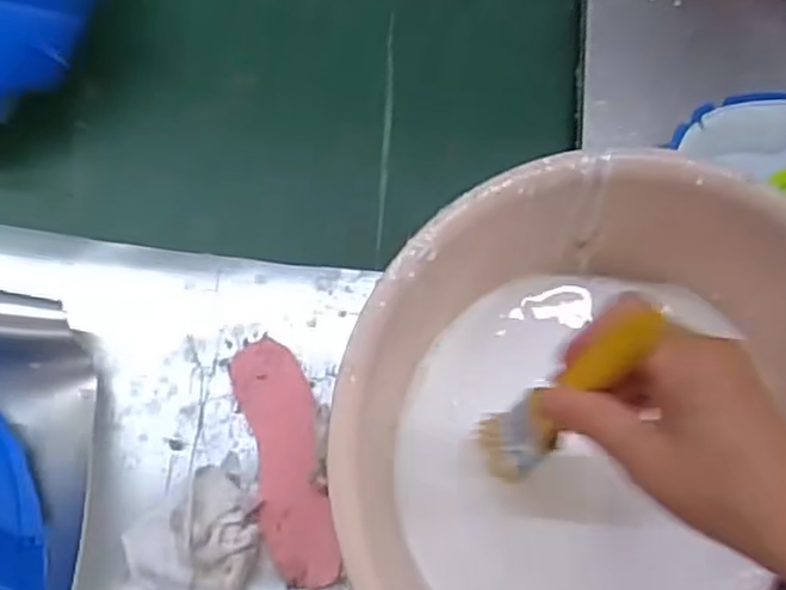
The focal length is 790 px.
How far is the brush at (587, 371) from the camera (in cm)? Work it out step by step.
Edges: (486, 465), (661, 312)
Real size across the line of sight ≈ 11.3 cm
Apparent size = √((661 - 486)² + (465 - 312)²) = 232 px
Distance = focal length · real size / apparent size = 790 · 11.3 / 232 = 38.5 cm
